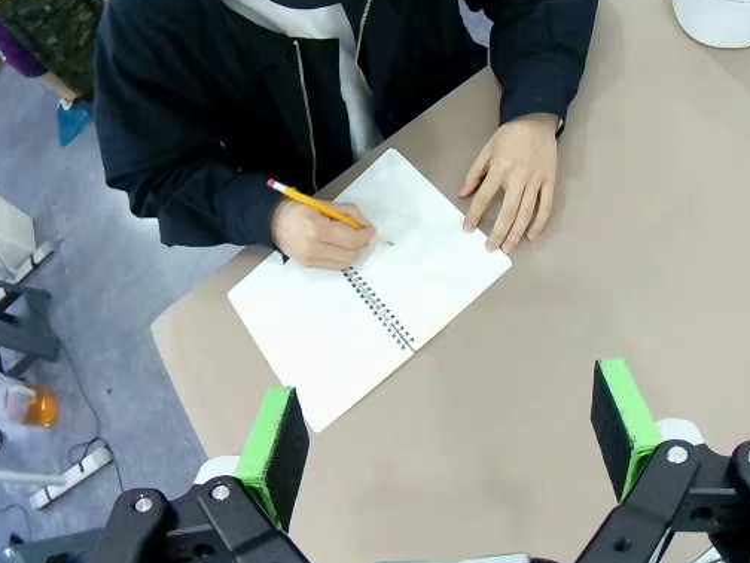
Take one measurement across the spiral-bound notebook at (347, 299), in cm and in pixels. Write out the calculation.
Actual span ≈ 27.7 cm
Opposite edges: (271, 367), (453, 206)
Span in the image = √((453 - 271)² + (367 - 206)²) = 243 px
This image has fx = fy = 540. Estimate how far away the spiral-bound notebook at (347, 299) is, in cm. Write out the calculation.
Depth = focal length · actual span / span in the image = 540 · 27.7 / 243 = 61.6 cm
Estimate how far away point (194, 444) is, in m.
1.47
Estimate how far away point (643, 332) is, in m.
0.50
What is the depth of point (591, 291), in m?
0.53
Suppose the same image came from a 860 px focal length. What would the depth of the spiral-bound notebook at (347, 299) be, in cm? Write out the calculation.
Depth = focal length · actual span / span in the image = 860 · 27.7 / 243 = 98.0 cm
